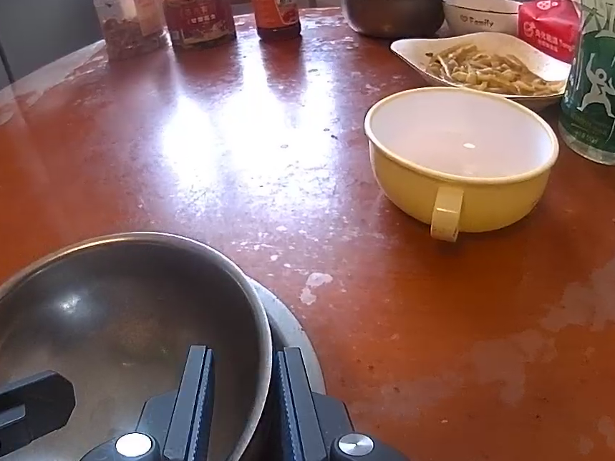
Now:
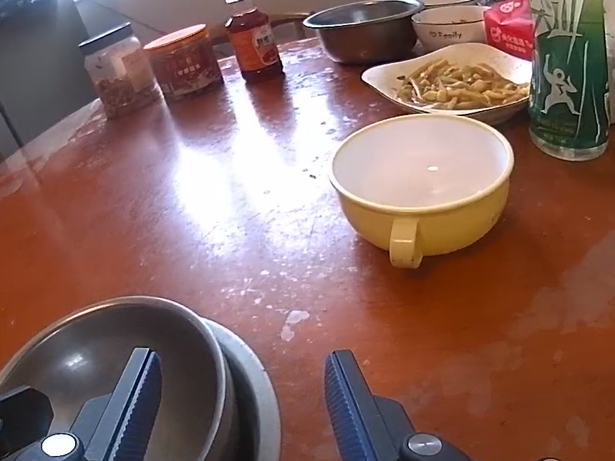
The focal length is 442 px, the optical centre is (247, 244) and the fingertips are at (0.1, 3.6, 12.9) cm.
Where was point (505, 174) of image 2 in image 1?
[549, 159]
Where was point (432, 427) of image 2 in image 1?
[465, 414]
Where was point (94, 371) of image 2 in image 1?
[89, 317]
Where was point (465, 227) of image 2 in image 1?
[505, 207]
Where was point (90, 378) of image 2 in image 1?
[83, 325]
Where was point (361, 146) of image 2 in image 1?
[399, 109]
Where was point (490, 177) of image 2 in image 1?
[535, 160]
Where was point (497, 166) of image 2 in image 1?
[541, 150]
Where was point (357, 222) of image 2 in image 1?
[393, 185]
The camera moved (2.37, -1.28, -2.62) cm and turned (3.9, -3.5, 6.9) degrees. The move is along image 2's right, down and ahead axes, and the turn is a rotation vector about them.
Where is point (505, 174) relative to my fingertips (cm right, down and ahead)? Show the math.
In image 1: (549, 159)
Lens distortion: too large to triangulate
Depth by eye ≈ 20.3 cm
Right of the camera ≈ 13.6 cm
Down from the camera ≈ -3.7 cm
From the fingertips = (right, down, depth) - fingertips = (13.6, -3.7, 20.3) - (0.1, 3.6, 12.9) = (13.5, -7.3, 7.4) cm
Between the fingers? no
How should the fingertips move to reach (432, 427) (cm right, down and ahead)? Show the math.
In image 1: (465, 414)
Lens distortion: too large to triangulate
Depth by eye ≈ 16.5 cm
Right of the camera ≈ 7.9 cm
Down from the camera ≈ 7.8 cm
From the fingertips = (right, down, depth) - fingertips = (7.9, 7.8, 16.5) - (0.1, 3.6, 12.9) = (7.8, 4.2, 3.6) cm
Between the fingers? no
